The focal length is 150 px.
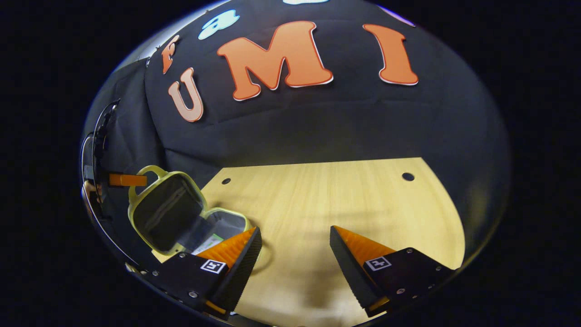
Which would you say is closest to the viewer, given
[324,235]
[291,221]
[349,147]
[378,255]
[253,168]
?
[378,255]

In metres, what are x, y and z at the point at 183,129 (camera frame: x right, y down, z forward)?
(-0.592, -0.236, 0.614)

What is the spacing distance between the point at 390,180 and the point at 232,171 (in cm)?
78.9

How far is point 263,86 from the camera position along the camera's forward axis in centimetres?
42.4

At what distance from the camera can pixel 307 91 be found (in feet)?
1.364

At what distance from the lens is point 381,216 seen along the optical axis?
1.130 ft

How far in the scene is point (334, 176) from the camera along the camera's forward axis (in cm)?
55.7

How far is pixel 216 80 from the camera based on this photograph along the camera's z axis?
1.357 ft

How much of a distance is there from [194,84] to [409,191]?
97.6 centimetres

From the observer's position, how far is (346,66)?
32.2 centimetres

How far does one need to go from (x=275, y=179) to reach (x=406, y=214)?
1.744 ft

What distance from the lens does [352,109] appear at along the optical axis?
43.1 centimetres

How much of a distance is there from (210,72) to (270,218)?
2.175 feet

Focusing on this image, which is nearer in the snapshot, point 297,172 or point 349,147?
point 349,147

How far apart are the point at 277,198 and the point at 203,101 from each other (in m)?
0.572

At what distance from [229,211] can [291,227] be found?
0.200 meters

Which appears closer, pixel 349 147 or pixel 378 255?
pixel 378 255

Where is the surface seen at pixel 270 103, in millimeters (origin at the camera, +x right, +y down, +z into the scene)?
(-75, -261, 472)

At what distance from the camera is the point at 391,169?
0.498m

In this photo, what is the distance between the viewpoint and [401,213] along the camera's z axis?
325 mm

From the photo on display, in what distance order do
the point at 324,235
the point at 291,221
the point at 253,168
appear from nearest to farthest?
the point at 324,235 < the point at 291,221 < the point at 253,168

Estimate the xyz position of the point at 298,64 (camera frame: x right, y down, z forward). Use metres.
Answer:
(0.023, -0.361, 0.345)

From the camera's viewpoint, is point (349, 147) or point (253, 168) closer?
point (349, 147)
